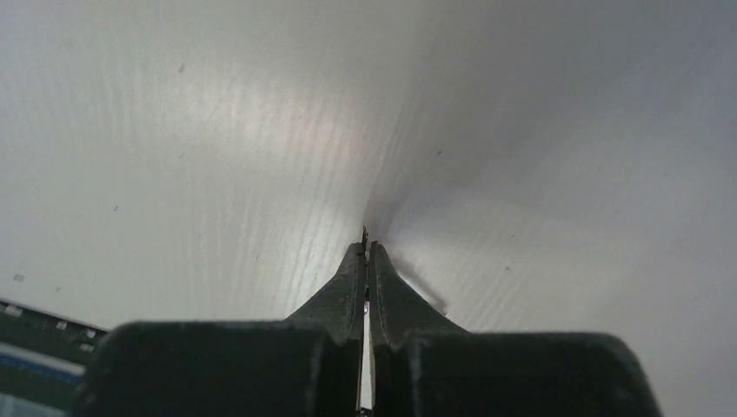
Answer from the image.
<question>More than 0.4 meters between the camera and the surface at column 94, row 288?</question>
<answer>No.</answer>
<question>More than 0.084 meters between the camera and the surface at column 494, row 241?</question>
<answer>Yes.</answer>
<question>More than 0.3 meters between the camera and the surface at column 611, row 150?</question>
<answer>No.</answer>
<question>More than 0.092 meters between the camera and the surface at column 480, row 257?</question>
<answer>Yes.</answer>
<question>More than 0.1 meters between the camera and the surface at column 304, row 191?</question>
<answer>Yes.</answer>
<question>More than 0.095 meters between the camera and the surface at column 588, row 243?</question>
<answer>Yes.</answer>
